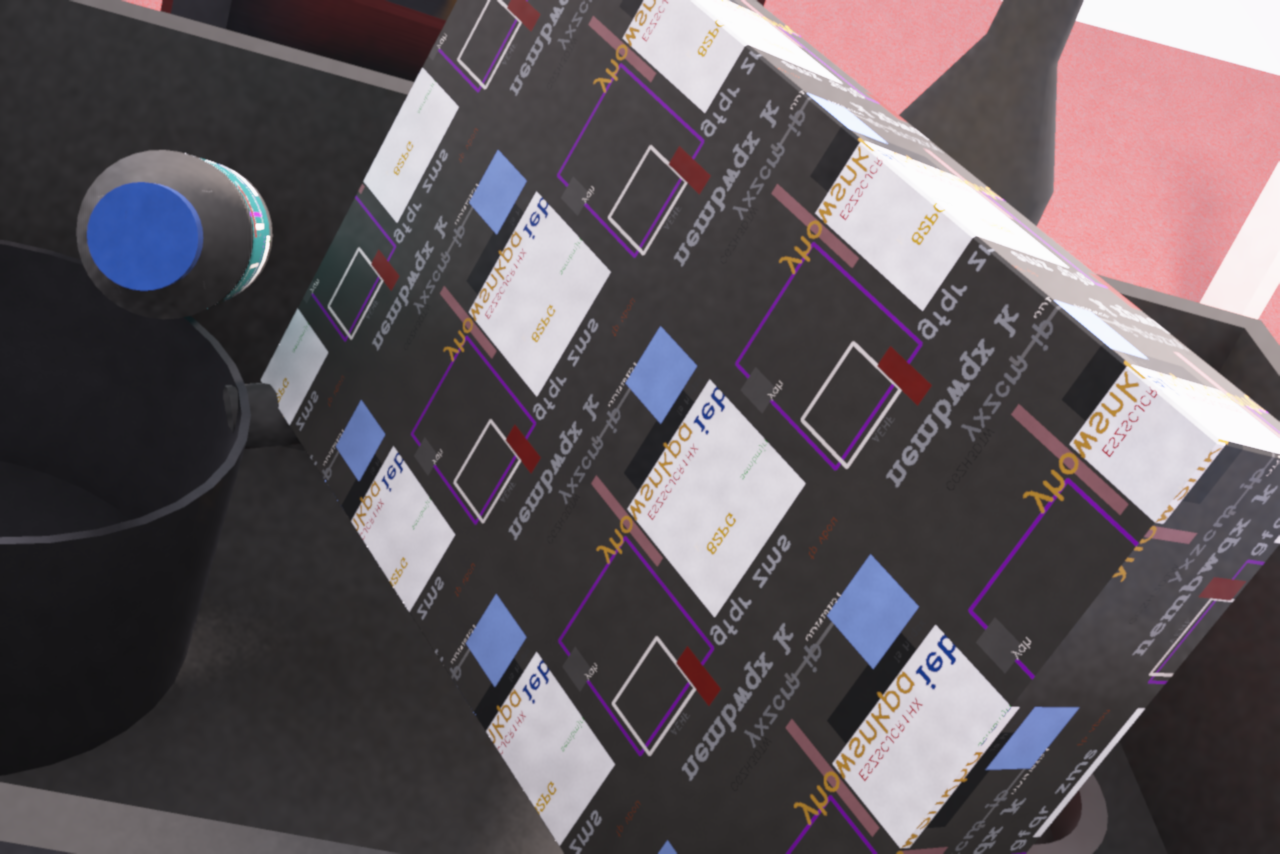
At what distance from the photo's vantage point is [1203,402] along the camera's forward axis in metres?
0.359

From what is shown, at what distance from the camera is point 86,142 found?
640mm

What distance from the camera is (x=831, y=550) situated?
0.400m

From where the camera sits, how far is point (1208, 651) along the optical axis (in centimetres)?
68.7

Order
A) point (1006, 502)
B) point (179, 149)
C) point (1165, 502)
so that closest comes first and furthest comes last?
1. point (1165, 502)
2. point (1006, 502)
3. point (179, 149)

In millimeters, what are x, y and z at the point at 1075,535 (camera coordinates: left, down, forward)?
(-91, 23, 355)

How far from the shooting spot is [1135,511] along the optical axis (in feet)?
1.136

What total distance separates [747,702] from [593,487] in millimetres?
79

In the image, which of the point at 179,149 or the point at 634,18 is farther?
the point at 179,149

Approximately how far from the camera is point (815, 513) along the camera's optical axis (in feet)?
1.328

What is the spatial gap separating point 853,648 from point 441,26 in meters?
1.278

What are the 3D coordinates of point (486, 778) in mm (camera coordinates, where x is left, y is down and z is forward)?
(53, 122, 595)

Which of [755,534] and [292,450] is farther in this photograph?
[292,450]

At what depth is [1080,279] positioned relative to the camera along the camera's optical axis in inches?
15.97

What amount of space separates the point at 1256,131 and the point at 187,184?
5261 mm

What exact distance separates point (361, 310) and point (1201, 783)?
377mm

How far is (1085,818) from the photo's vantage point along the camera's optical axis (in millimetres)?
644
